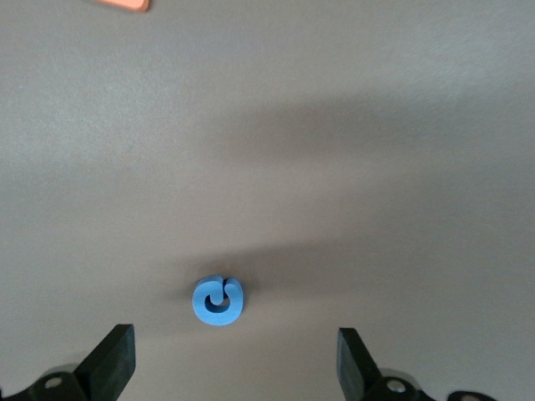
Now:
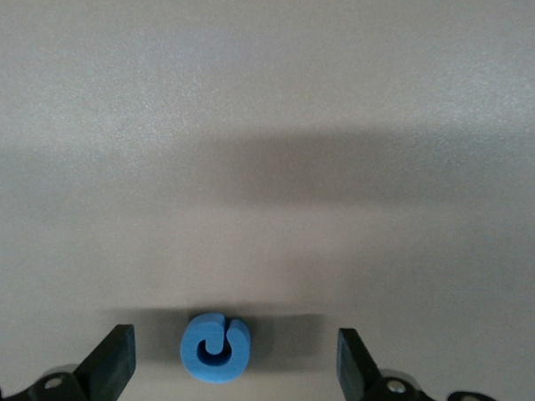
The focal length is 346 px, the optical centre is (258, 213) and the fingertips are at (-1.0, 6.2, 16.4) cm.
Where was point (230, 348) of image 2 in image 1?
[229, 299]
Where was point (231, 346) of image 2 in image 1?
[229, 297]
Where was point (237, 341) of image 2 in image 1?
[233, 293]
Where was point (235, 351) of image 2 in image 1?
[232, 301]
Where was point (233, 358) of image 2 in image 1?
[232, 306]
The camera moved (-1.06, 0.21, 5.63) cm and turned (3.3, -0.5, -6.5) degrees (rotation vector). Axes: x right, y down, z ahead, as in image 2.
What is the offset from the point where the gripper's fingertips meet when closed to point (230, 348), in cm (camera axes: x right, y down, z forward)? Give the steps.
Match in image 1: (229, 299)
Lens distortion: small
Corrected for the turn = (229, 299) rotated by (-3.3, 0.5, 6.5) degrees = (221, 317)
Parallax in y = 317 − 348 = -31 px
Pixels from centre = 317 − 213 = 104 px
Depth = (focal length × move down − pixels from centre × move ahead) ÷ parallax = (346 × 0.21 − 104 × 5.63) ÷ (-31) = (72.66 − 585.52) ÷ (-31) = -512.86 ÷ (-31) = 16.5 cm
Right of the camera = (x − centre x) × depth ÷ focal length = (230 − 258) × 16.5 ÷ 346 = -1.3 cm
Down from the camera = (y − centre y) × depth ÷ focal length = (348 − 213) × 16.5 ÷ 346 = 6.4 cm
Offset = (right, down, depth) − fingertips = (-1.3, 6.4, 16.5) − (-1.0, 6.2, 16.4) = (-0.3, 0.2, 0.1) cm
If I closed now, would that point be between the fingertips? yes
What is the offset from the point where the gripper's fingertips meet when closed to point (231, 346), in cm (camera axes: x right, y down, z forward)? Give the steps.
Match in image 1: (229, 297)
Lens distortion: small
Corrected for the turn = (229, 297) rotated by (-3.3, 0.5, 6.5) degrees = (221, 315)
Parallax in y = 315 − 346 = -31 px
Pixels from centre = 315 − 213 = 102 px
Depth = (focal length × move down − pixels from centre × move ahead) ÷ parallax = (346 × 0.21 − 102 × 5.63) ÷ (-31) = (72.66 − 574.26) ÷ (-31) = -501.6 ÷ (-31) = 16.2 cm
Right of the camera = (x − centre x) × depth ÷ focal length = (231 − 258) × 16.2 ÷ 346 = -1.3 cm
Down from the camera = (y − centre y) × depth ÷ focal length = (346 − 213) × 16.2 ÷ 346 = 6.2 cm
Offset = (right, down, depth) − fingertips = (-1.3, 6.2, 16.2) − (-1.0, 6.2, 16.4) = (-0.3, 0.0, -0.2) cm
If I closed now, would that point be between the fingertips? yes
